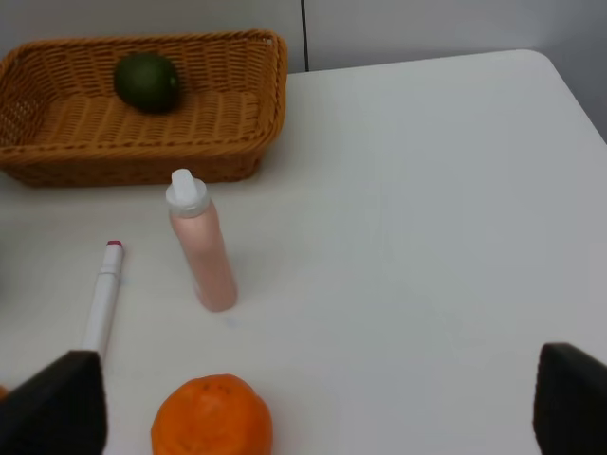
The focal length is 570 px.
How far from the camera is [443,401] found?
39.0cm

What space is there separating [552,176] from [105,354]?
0.414 m

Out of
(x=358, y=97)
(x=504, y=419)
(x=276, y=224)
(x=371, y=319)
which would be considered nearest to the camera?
(x=504, y=419)

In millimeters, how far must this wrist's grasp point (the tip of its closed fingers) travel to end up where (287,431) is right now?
284

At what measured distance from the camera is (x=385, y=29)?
0.684 meters

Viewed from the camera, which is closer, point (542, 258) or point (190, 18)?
point (542, 258)

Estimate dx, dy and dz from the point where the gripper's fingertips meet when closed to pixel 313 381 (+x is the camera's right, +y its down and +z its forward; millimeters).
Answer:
(4, 76, 287)

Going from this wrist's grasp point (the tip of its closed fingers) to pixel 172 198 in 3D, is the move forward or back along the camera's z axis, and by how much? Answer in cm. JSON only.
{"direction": "forward", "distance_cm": 23.7}

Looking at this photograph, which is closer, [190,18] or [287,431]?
[287,431]

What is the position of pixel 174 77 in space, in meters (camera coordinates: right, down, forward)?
(-0.135, -0.163, 0.606)

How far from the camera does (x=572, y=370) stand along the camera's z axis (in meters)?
0.104

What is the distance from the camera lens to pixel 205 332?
43.9 centimetres

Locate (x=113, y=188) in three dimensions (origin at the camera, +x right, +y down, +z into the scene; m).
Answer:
(-0.182, -0.042, 0.555)

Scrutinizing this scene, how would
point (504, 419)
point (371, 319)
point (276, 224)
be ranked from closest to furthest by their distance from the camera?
point (504, 419) → point (371, 319) → point (276, 224)

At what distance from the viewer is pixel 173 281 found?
474mm

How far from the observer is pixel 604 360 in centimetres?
40.2

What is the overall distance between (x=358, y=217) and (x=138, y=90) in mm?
268

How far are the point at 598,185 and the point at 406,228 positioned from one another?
180mm

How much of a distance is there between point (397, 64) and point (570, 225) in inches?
11.36

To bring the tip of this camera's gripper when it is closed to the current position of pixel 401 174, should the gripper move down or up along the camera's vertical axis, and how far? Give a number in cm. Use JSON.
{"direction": "up", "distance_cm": 8.4}

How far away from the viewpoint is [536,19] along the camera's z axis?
676 mm

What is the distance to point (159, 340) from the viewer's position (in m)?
0.437

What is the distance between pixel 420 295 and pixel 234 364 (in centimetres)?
15.3

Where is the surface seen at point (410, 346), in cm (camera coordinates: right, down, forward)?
(7.9, 8.4, 42.0)

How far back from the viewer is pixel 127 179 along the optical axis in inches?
21.36

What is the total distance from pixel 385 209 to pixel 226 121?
212mm
